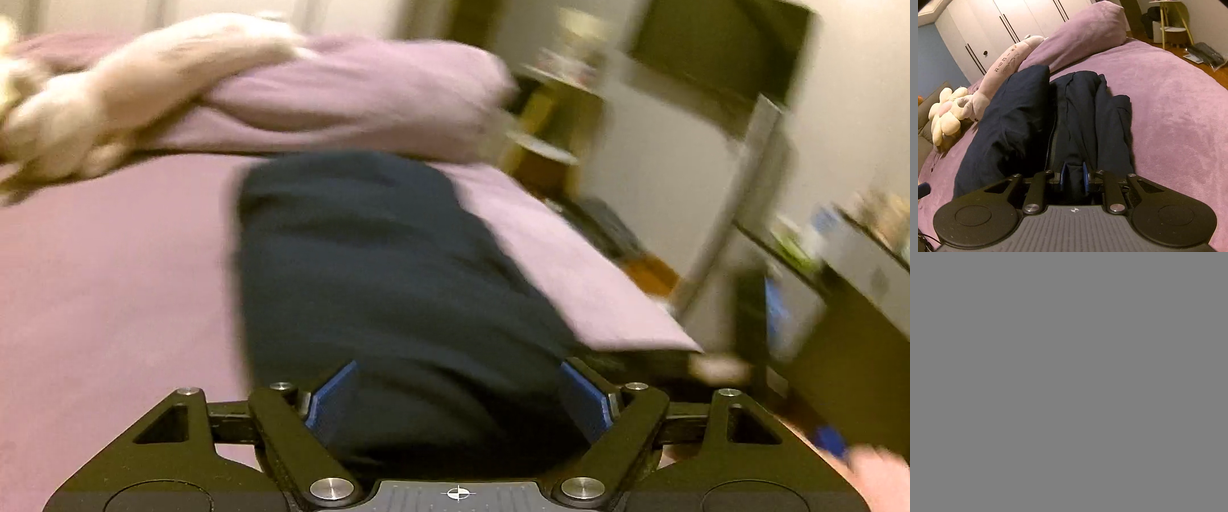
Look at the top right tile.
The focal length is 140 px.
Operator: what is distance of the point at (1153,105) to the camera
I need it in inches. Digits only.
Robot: 9
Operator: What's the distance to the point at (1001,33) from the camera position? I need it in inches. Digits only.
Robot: 65
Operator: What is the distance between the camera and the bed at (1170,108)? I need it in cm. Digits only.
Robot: 20
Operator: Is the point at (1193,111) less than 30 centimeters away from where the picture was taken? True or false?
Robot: True
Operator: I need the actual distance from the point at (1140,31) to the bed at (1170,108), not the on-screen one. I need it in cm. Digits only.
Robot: 311
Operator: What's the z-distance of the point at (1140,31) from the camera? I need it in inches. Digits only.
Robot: 88
